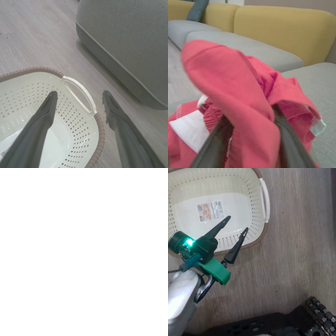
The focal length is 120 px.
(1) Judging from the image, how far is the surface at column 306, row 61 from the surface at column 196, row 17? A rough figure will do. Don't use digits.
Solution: two hundred fourteen centimetres
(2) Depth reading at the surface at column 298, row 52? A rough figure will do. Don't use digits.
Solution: ninety-seven centimetres
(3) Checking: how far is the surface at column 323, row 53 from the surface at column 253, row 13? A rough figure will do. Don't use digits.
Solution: eighty-four centimetres
